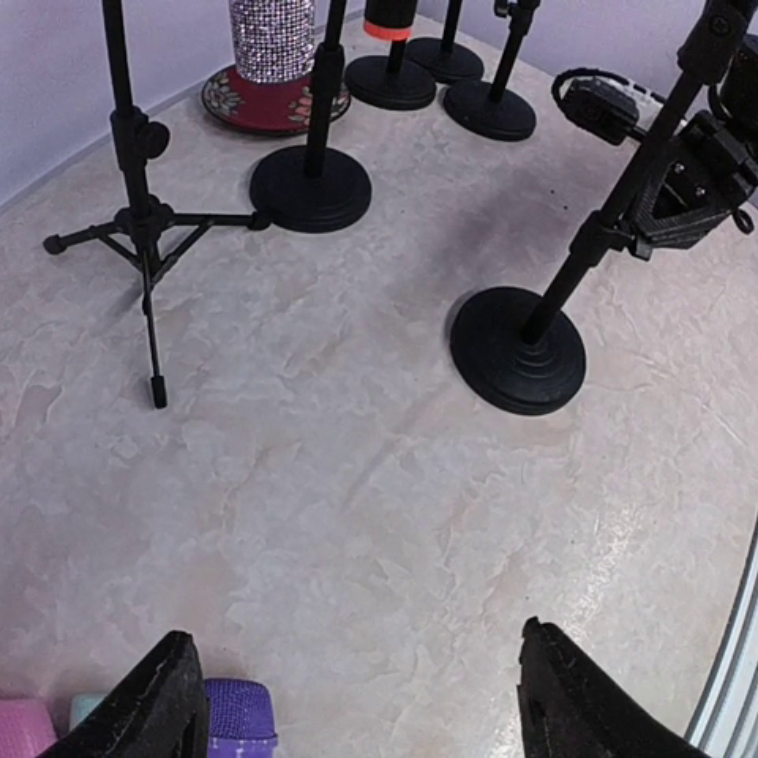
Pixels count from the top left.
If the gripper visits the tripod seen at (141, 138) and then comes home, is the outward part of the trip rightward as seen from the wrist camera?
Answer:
no
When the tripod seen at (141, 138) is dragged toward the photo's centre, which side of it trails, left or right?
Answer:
left
